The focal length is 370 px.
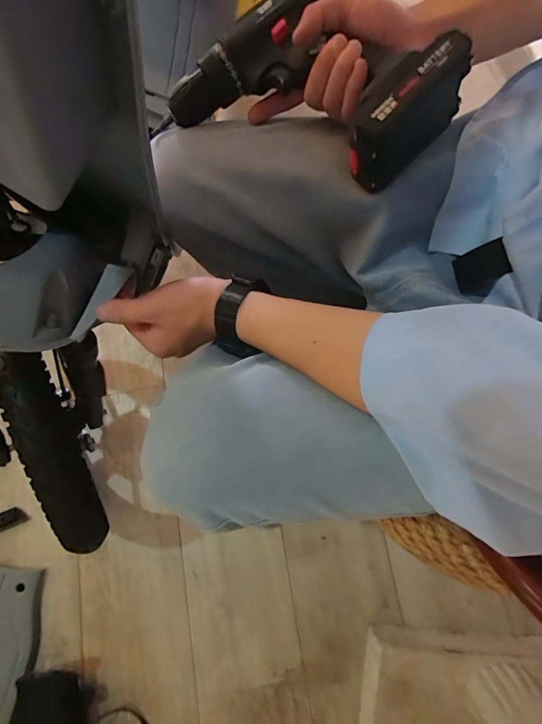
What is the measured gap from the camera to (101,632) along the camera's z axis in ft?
2.337

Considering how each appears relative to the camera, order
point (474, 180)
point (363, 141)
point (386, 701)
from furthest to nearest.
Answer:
1. point (386, 701)
2. point (474, 180)
3. point (363, 141)

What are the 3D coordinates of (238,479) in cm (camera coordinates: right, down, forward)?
(-2.2, 8.0, 25.4)

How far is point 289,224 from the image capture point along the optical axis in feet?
1.254

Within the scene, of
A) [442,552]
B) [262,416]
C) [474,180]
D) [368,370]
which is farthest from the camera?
[442,552]

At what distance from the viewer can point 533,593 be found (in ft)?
0.939

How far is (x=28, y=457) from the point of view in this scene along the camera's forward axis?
58.5 cm

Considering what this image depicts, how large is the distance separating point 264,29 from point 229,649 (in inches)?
35.64

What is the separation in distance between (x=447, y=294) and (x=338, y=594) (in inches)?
25.08

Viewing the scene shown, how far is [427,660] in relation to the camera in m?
0.635

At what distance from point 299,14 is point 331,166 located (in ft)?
0.415

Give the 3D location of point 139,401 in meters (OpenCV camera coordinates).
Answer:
(-0.284, 0.085, 0.809)

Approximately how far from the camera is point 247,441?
257 mm

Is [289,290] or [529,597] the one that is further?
[289,290]

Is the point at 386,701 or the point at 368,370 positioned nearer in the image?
the point at 368,370

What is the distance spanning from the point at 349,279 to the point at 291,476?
241 millimetres

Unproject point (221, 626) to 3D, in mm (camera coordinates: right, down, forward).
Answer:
(-92, 500, 703)

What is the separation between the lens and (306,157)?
1.185 feet

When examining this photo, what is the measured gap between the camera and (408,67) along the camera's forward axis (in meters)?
0.294

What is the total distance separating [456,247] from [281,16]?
0.877ft

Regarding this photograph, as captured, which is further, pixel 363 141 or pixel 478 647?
pixel 478 647

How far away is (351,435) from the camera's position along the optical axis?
0.844 feet

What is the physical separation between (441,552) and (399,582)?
34.1cm
